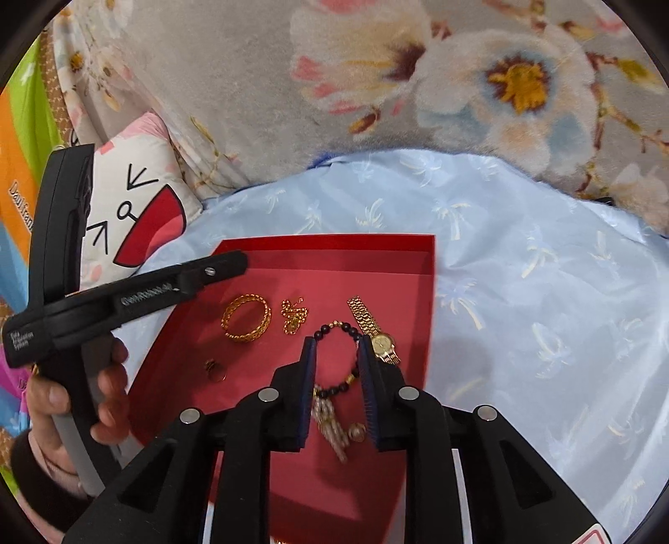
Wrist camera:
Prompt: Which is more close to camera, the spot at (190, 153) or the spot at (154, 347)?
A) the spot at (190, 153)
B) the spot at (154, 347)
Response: B

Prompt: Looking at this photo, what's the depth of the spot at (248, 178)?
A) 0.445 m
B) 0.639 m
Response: A

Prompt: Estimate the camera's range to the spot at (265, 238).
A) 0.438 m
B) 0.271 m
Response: B

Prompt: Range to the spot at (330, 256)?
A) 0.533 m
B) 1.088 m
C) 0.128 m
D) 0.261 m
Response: D

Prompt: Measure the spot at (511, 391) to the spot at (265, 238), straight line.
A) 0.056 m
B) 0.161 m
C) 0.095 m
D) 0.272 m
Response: D

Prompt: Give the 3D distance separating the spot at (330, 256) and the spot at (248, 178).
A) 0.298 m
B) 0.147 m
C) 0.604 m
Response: A

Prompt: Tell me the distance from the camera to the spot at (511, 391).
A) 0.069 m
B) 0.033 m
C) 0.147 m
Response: C

